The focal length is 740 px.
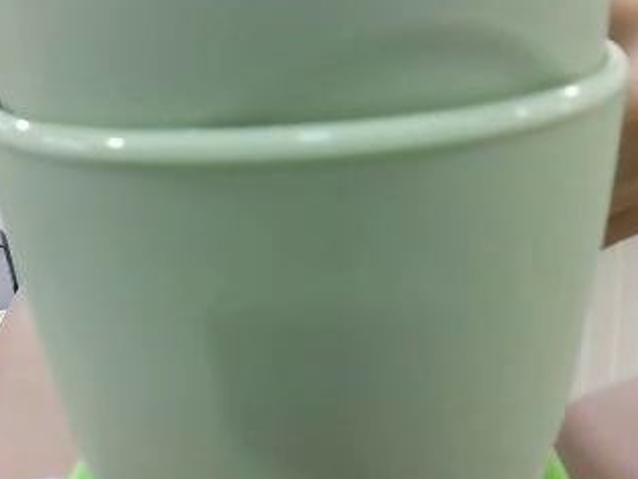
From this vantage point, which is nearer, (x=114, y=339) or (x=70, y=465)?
(x=114, y=339)

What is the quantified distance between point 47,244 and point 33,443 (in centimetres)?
43.3

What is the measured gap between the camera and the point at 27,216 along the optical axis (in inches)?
2.61

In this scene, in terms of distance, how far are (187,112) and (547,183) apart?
0.105ft

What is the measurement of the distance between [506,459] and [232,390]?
1.35 inches

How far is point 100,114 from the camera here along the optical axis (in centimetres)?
5.9

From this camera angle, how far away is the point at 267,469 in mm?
73

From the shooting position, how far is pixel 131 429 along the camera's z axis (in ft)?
0.25

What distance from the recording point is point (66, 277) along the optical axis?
0.221ft

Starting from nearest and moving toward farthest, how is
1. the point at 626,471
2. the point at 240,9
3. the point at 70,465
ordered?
1. the point at 240,9
2. the point at 626,471
3. the point at 70,465

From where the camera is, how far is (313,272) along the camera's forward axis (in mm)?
61

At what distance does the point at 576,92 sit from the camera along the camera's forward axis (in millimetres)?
63

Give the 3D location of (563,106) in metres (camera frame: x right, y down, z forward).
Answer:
(0.022, -0.011, 0.061)

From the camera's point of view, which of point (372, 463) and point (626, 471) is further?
point (626, 471)

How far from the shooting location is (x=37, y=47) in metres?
0.06

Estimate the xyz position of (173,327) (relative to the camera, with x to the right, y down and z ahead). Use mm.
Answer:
(-13, 8, 65)

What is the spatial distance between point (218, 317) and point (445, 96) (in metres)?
0.03

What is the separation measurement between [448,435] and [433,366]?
0.01 m

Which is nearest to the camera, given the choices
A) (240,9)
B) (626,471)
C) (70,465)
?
(240,9)

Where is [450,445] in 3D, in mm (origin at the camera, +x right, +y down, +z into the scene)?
(14, 22, 74)

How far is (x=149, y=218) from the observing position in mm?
60

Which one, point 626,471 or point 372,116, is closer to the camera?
point 372,116

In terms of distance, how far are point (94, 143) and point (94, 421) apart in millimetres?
35
